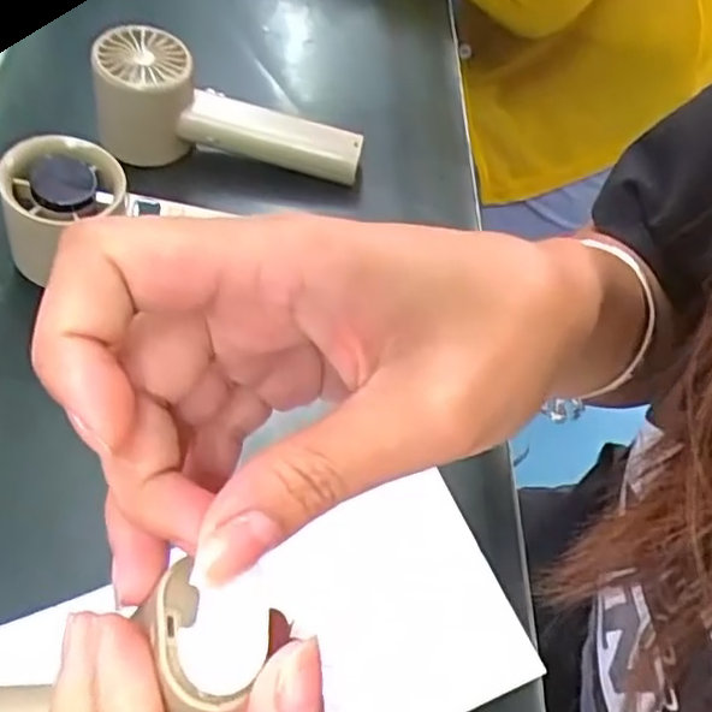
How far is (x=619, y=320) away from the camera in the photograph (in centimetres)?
27.6

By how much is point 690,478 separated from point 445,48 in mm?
434

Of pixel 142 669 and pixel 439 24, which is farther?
pixel 439 24

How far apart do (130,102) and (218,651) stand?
0.35 metres

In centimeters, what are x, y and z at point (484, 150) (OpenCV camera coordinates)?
(11.9, -19.0, 69.1)

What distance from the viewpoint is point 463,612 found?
32.4 centimetres

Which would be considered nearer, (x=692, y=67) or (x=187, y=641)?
(x=187, y=641)

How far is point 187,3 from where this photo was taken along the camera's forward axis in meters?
0.65

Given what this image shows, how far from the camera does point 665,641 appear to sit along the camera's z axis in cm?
22.8

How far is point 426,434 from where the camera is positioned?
15.5 cm

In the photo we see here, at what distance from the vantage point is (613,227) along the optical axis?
0.30 m

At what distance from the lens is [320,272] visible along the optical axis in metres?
0.15

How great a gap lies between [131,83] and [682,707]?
1.257 feet

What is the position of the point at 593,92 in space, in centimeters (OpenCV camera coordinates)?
(22.6, -25.1, 71.0)

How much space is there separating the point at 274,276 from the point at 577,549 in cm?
14.7

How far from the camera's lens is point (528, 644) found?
1.039ft

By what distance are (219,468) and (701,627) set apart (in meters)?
0.15

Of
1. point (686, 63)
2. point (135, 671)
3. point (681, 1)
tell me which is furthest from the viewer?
point (686, 63)

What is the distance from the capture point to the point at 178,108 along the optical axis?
16.81 inches

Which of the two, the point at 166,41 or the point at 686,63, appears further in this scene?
the point at 686,63

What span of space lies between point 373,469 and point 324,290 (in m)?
0.04

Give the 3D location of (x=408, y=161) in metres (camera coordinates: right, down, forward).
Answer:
(0.034, -0.127, 0.488)

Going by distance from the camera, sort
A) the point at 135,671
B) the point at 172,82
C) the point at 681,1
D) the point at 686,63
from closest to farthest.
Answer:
the point at 135,671
the point at 172,82
the point at 681,1
the point at 686,63
